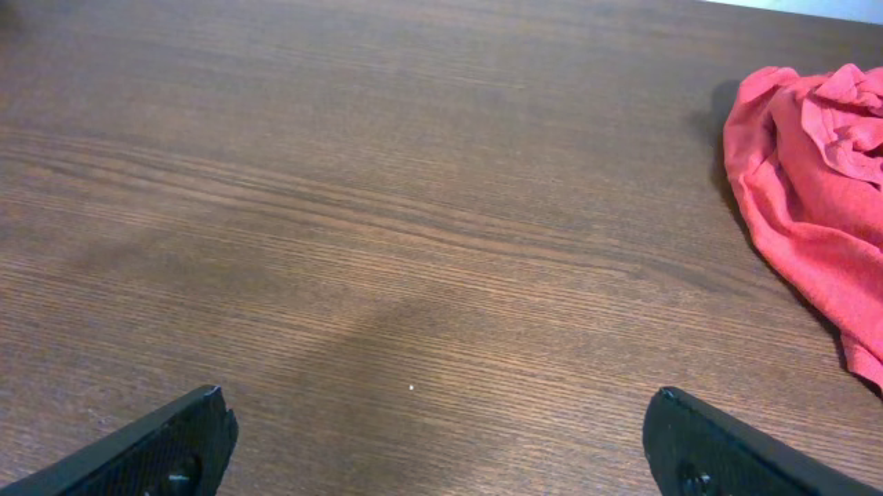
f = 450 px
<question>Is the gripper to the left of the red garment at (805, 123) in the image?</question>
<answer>Yep.</answer>
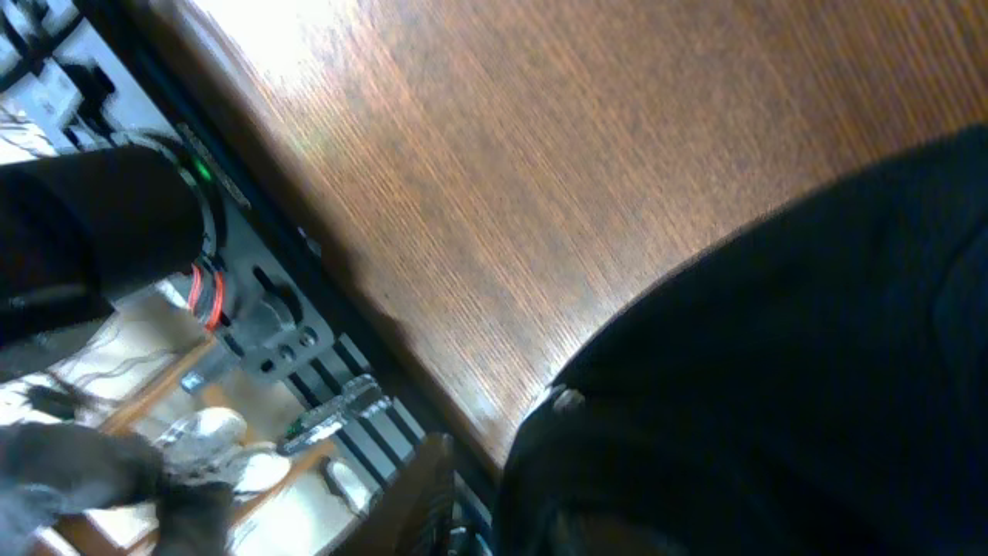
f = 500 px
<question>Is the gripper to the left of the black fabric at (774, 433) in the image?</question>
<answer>Yep.</answer>
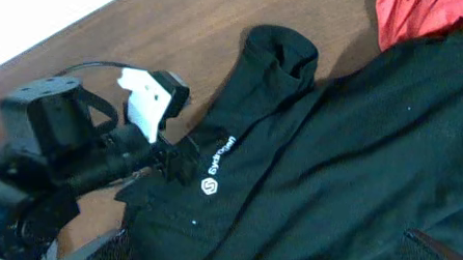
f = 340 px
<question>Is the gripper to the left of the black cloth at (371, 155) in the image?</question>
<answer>Yep.</answer>
